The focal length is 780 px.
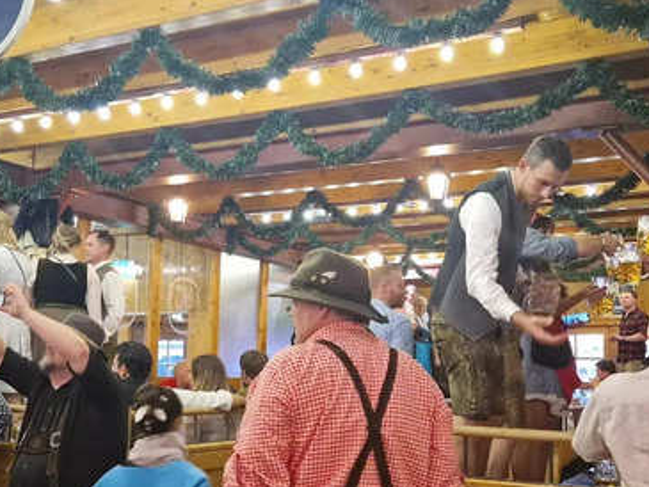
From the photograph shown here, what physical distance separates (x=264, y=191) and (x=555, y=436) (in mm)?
8124

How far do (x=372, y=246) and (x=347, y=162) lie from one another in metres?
7.40

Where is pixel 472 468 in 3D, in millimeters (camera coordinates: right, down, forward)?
(634, 966, 3278)

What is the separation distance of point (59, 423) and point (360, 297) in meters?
1.56

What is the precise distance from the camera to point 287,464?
1.90 metres

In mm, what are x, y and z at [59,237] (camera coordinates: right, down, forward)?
(-1646, -32, 4878)

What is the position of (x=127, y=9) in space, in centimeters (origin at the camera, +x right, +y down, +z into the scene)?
(-137, -161, 557)

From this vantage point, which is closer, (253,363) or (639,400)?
(639,400)

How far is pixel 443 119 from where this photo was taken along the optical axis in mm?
6156

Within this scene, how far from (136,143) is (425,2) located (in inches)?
165

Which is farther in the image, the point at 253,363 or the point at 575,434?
the point at 253,363

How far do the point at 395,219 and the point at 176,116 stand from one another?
4890mm

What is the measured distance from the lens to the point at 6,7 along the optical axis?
2.30 meters

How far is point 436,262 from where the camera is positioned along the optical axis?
14.5 metres

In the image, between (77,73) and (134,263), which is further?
(134,263)

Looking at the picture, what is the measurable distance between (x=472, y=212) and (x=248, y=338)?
11.0 m

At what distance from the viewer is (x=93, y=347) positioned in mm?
3036

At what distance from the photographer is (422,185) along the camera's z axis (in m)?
8.95

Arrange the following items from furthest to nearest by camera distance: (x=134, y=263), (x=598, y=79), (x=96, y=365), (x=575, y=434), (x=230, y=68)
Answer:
(x=134, y=263) > (x=230, y=68) > (x=598, y=79) > (x=96, y=365) > (x=575, y=434)

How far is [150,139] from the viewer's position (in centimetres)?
850

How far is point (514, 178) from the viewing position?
9.88 feet

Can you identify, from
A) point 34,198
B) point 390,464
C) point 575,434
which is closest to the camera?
point 390,464

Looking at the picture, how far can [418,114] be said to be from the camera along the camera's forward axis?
713 cm
